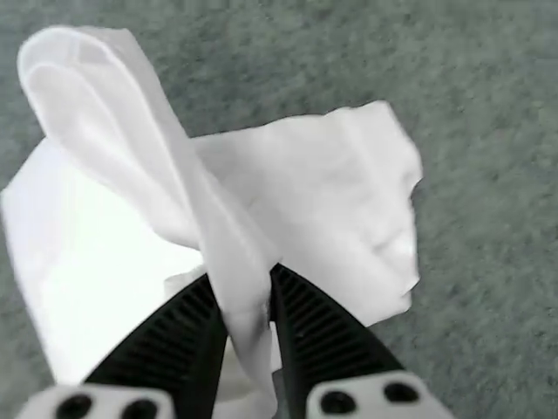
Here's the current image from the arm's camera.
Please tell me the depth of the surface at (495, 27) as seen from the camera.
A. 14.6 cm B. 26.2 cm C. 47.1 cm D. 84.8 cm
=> B. 26.2 cm
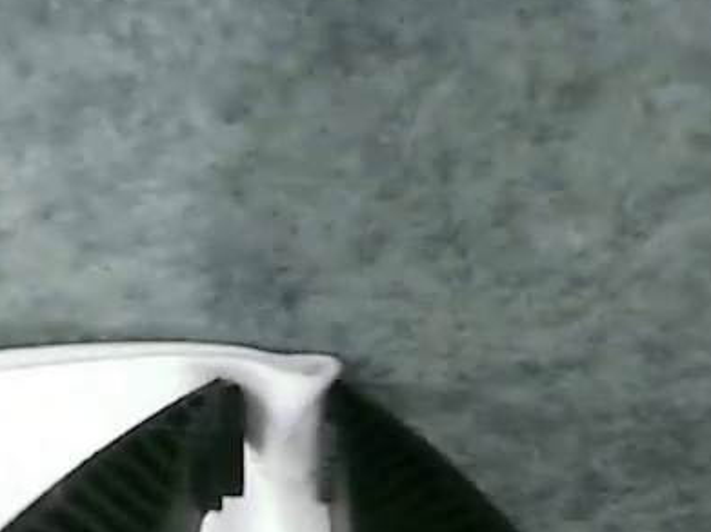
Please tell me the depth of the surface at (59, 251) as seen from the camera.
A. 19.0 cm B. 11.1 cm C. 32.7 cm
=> B. 11.1 cm
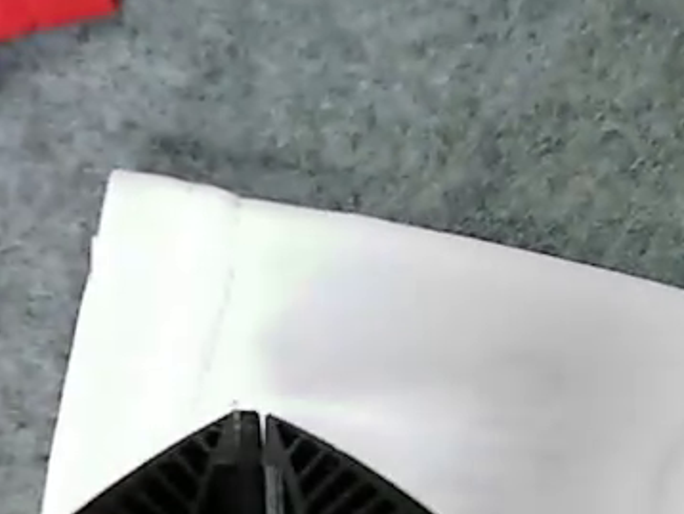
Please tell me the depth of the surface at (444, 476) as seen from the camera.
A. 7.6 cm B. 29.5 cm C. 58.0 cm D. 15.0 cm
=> D. 15.0 cm
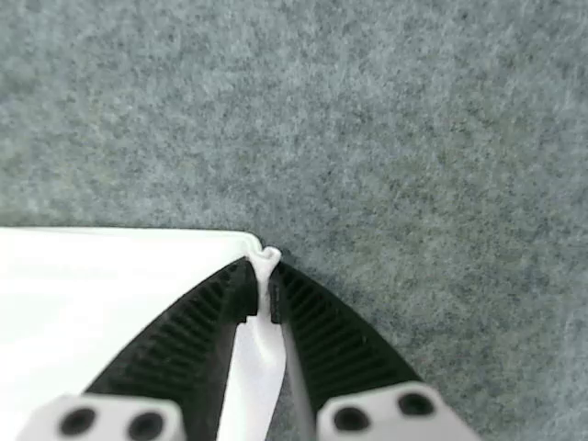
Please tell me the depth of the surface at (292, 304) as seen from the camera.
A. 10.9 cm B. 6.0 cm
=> A. 10.9 cm
